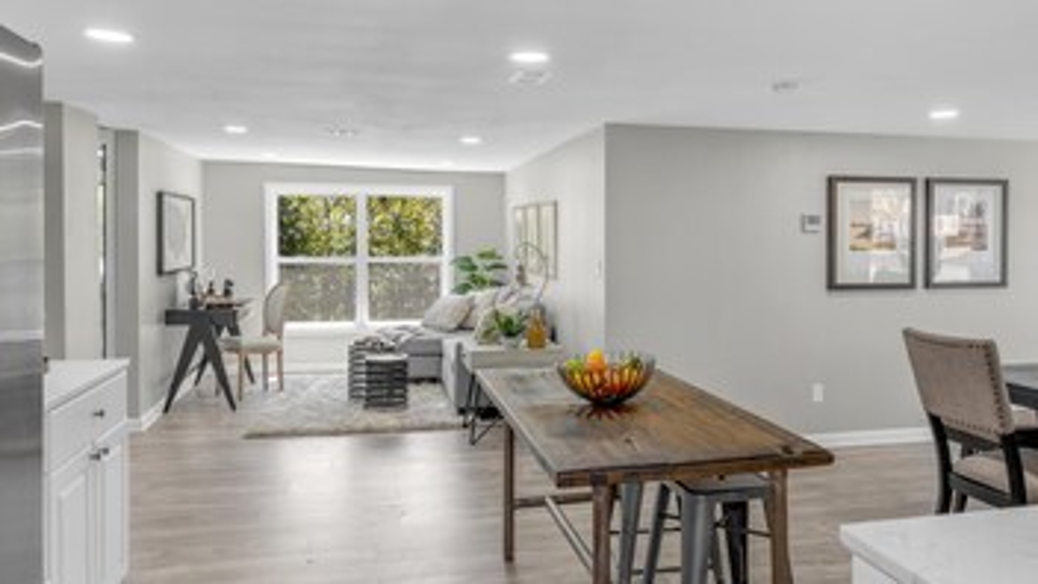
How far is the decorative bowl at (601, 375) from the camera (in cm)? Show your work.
Opposite edges: (558, 369), (652, 377)
Physical span ~ 30.3 cm
Span in pixels = sqrt((652 - 558)**2 + (377 - 369)**2) = 94 px
Focal length ~ 830 px
Distance from the camera = focal length * physical span / span in pixels = 830 * 30.3 / 94 = 267.5 cm
